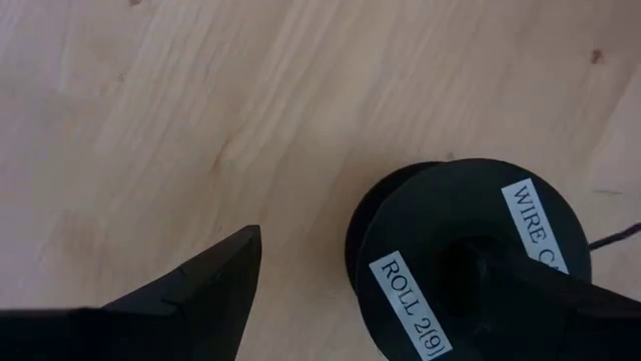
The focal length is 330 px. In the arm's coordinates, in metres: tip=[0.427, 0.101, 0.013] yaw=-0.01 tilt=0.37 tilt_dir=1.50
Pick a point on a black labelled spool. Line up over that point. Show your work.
Black labelled spool: pixel (421, 226)
Where the gripper would land: (352, 239)
Offset right in the image ≈ 0.017 m
Offset up in the image ≈ 0.006 m
Image right, in the arm's axes = (cos(yaw), sin(yaw)) = (cos(-0.01), sin(-0.01)) = (1.000, -0.010)
Image up, in the arm's axes = (-sin(yaw), cos(yaw)) = (0.010, 1.000)
Move = offset right · image right + offset up · image up = 0.017 · (1.000, -0.010) + 0.006 · (0.010, 1.000) = (0.017, 0.006) m
New position = tip + move = (0.427, 0.101) + (0.017, 0.006) = (0.444, 0.107) m
Distance to move = √(0.017² + 0.006²) = 0.018 m
Lined up to begin with (within 0.02 m)? 0.018 < 0.02, so yes
